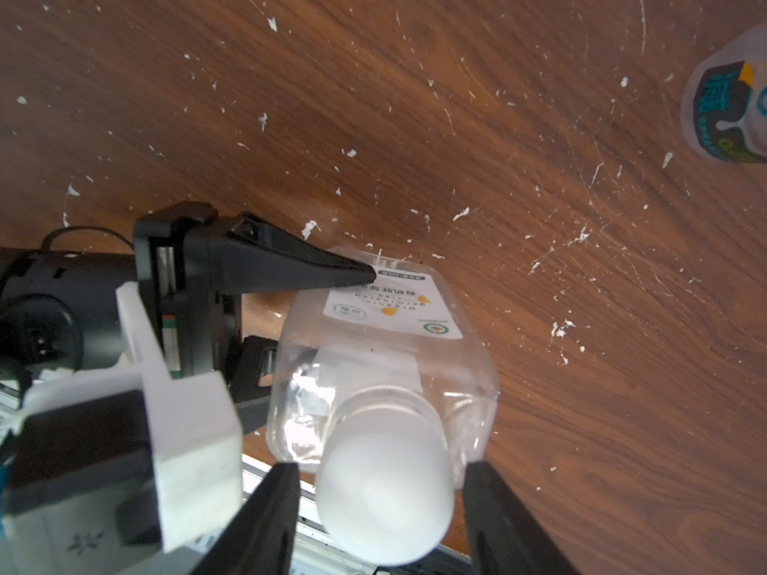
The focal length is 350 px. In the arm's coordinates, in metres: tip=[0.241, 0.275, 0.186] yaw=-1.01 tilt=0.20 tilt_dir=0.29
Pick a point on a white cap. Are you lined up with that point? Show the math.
White cap: pixel (385, 495)
Going straight down, the gripper lands at: (368, 479)
Gap right in the picture ≈ 0.005 m
Gap up in the picture ≈ -0.003 m
Picture right, in the arm's axes = (cos(yaw), sin(yaw)) = (cos(-1.01), sin(-1.01)) = (0.532, -0.847)
Picture up, in the arm's axes = (-sin(yaw), cos(yaw)) = (0.847, 0.532)
Move = gap right × picture right + gap up × picture up = 0.005 × (0.532, -0.847) + (-0.003) × (0.847, 0.532) = (0.000, -0.006) m
New position = tip + move = (0.241, 0.275) + (0.000, -0.006) = (0.241, 0.269) m
Length of the move = √(0.000² + (-0.006)²) = 0.006 m
Lined up (within 0.02 m)? 0.006 < 0.02, so yes
